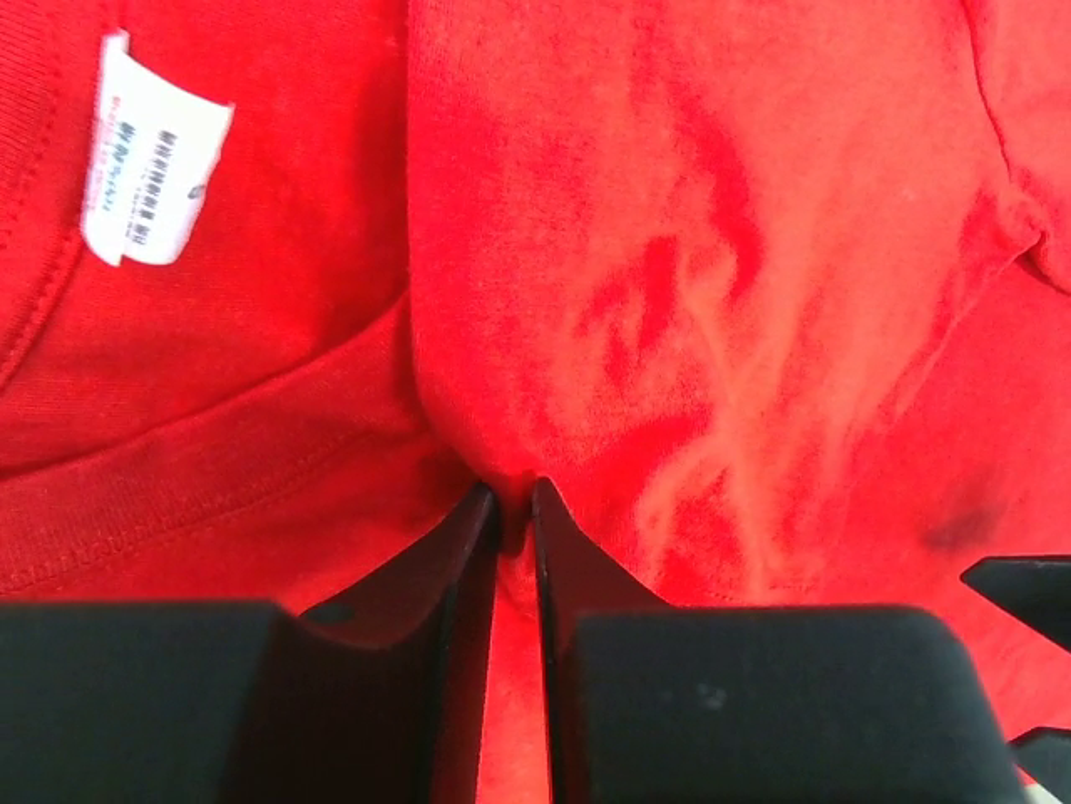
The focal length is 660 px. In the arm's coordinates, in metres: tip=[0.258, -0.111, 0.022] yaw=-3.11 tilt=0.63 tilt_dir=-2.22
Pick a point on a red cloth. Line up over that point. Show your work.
Red cloth: at (511, 478)
Where the gripper would land: (511, 492)
Gap right in the image ≈ -0.001 m
Gap up in the image ≈ 0.005 m
Image right, in the arm's axes = (cos(yaw), sin(yaw)) = (cos(-3.11), sin(-3.11)) = (-1.000, -0.032)
Image up, in the arm's axes = (-sin(yaw), cos(yaw)) = (0.032, -1.000)
Move = gap right * image right + gap up * image up = -0.001 * (-1.000, -0.032) + 0.005 * (0.032, -1.000) = (0.001, -0.005) m
Goal = tip + move = (0.258, -0.111) + (0.001, -0.005) = (0.259, -0.116) m
Length of the move = sqrt(0.001^2 + (-0.005)^2) = 0.005 m
Lined up before moving (within 0.02 m)? 0.005 < 0.02, so yes
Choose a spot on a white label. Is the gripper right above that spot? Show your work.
White label: at (153, 151)
Where the gripper would land: (511, 492)
Gap right in the image ≈ -0.057 m
Gap up in the image ≈ 0.074 m
Image right, in the arm's axes = (cos(yaw), sin(yaw)) = (cos(-3.11), sin(-3.11)) = (-1.000, -0.032)
Image up, in the arm's axes = (-sin(yaw), cos(yaw)) = (0.032, -1.000)
Move = gap right * image right + gap up * image up = -0.057 * (-1.000, -0.032) + 0.074 * (0.032, -1.000) = (0.059, -0.072) m
Goal = tip + move = (0.258, -0.111) + (0.059, -0.072) = (0.317, -0.183) m
Length of the move = sqrt(0.059^2 + (-0.072)^2) = 0.093 m
Lined up (within 0.02 m)? 0.093 >= 0.02, so no
